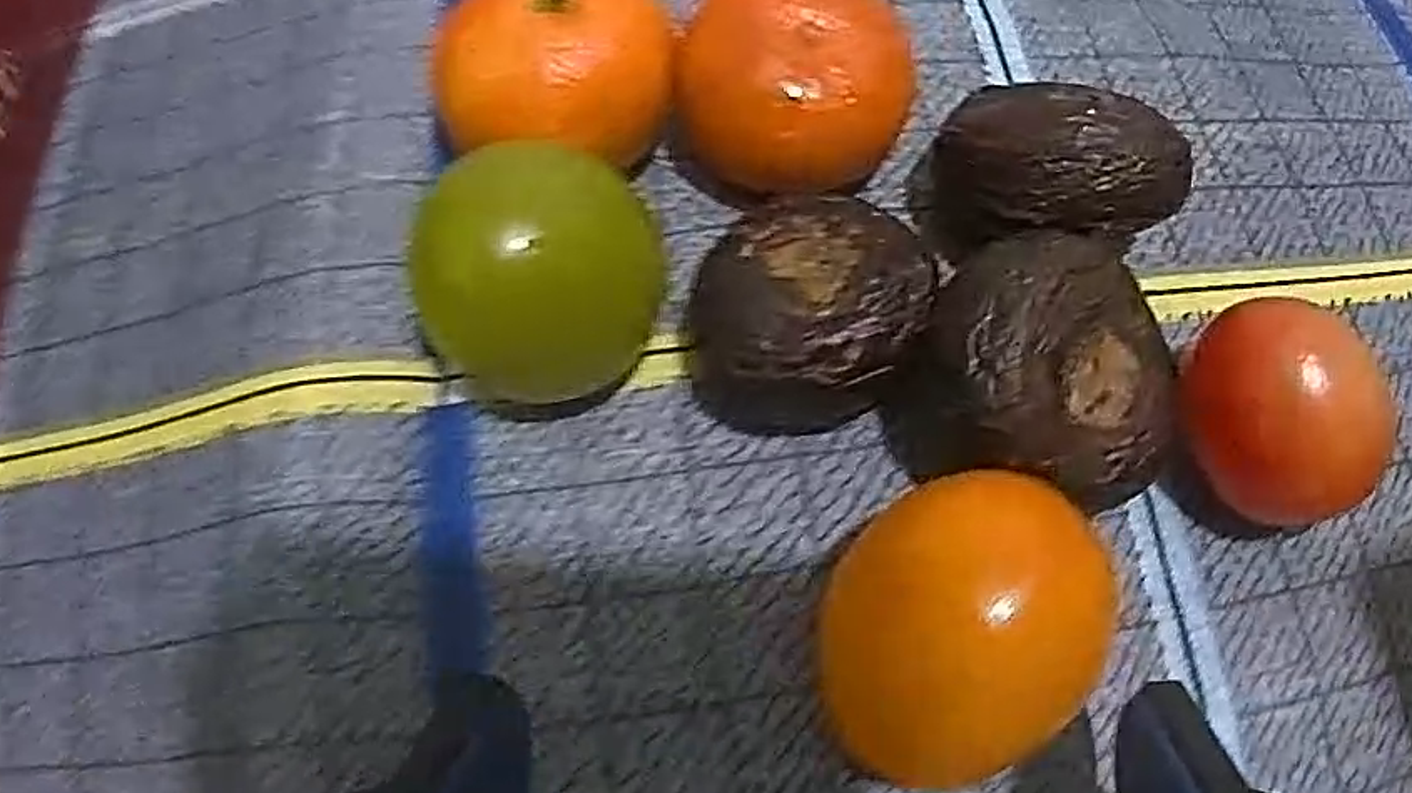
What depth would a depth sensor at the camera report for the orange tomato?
11.0 cm
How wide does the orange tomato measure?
4.0 cm
